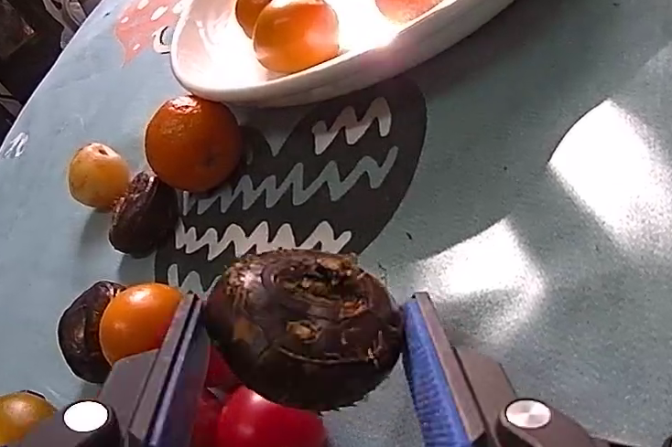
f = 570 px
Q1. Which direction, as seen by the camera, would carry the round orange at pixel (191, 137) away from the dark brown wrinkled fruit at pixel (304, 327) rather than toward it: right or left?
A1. left

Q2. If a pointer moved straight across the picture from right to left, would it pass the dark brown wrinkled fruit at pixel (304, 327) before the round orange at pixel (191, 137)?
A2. yes

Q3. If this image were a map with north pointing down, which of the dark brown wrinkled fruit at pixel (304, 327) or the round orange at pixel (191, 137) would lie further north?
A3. the dark brown wrinkled fruit

